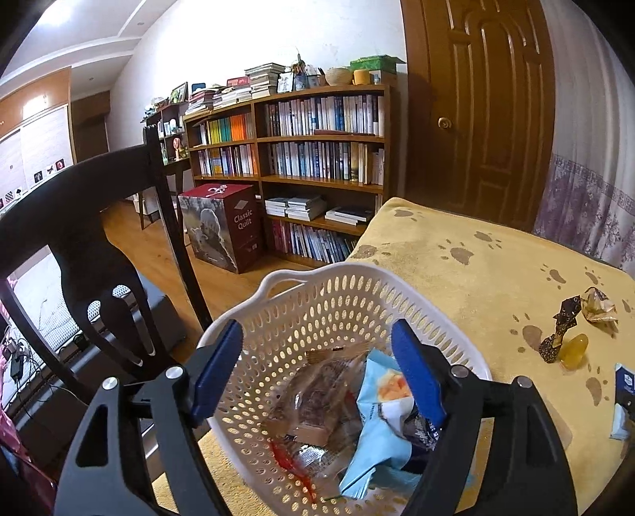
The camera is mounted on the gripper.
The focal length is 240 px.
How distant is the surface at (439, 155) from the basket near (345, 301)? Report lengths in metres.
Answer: 1.27
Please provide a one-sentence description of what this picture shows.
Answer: A black gripper with blue-padded fingers is positioned over a basket of wrapped items on a cloth with a paw-print pattern, in a room with a filled bookcase, a wooden door and a dark chair.
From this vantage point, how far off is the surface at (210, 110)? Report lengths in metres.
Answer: 1.42
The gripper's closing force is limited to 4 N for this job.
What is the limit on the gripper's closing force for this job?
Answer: 4 N
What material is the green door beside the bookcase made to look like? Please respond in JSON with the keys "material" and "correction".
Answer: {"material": "wood", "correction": "The door beside the bookcase is brown, not green."}
